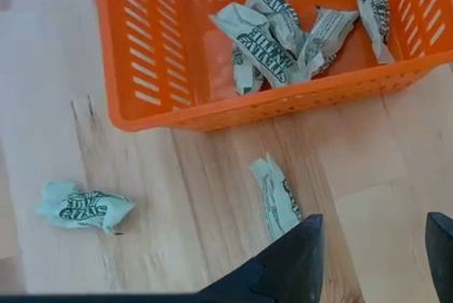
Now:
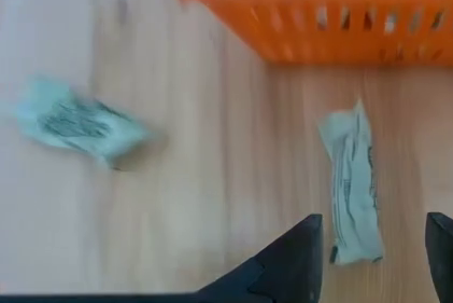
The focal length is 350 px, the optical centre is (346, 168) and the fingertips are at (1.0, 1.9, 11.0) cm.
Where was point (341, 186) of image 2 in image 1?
[270, 211]
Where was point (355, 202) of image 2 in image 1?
[283, 219]
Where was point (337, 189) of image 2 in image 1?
[268, 213]
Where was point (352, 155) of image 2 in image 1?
[272, 190]
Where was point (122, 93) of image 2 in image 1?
[108, 180]
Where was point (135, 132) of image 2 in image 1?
[124, 205]
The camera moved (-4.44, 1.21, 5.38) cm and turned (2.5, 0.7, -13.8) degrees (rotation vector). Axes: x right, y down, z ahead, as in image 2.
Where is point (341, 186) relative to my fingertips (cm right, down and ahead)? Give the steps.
In image 1: (270, 211)
Lens distortion: small
Corrected for the turn = (270, 211) rotated by (-2.5, -0.7, 13.8) degrees = (255, 206)
Parallax in x = 255 - 341 = -86 px
Pixels from centre = 255 - 346 = -91 px
Depth = (focal length * move right - pixels from centre * move ahead) / parallax = (350 * (-4.44) - (-91) * 5.38) / (-86) = (-1554 - (-489.58)) / (-86) = -1064.42 / (-86) = 12.4 cm
Right of the camera = (x - centre x) * depth / focal length = (341 - 346) * 12.4 / 350 = -0.2 cm
Down from the camera = (y - centre y) * depth / focal length = (186 - 168) * 12.4 / 350 = 0.6 cm
From the fingertips = (right, down, depth) - fingertips = (-0.2, 0.6, 12.4) - (1.0, 1.9, 11.0) = (-1.2, -1.3, 1.4) cm
Between the fingers? no
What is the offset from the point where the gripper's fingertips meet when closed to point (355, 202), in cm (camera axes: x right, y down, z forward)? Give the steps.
In image 1: (283, 219)
Lens distortion: small
Corrected for the turn = (283, 219) rotated by (-2.5, -0.7, 13.8) degrees = (266, 217)
Parallax in x = 266 - 355 = -89 px
Pixels from centre = 266 - 346 = -80 px
Depth = (focal length * move right - pixels from centre * move ahead) / parallax = (350 * (-4.44) - (-80) * 5.38) / (-89) = (-1554 - (-430.4)) / (-89) = -1123.6 / (-89) = 12.6 cm
Right of the camera = (x - centre x) * depth / focal length = (355 - 346) * 12.6 / 350 = 0.3 cm
Down from the camera = (y - centre y) * depth / focal length = (202 - 168) * 12.6 / 350 = 1.2 cm
From the fingertips = (right, down, depth) - fingertips = (0.3, 1.2, 12.6) - (1.0, 1.9, 11.0) = (-0.7, -0.7, 1.6) cm
Between the fingers? no
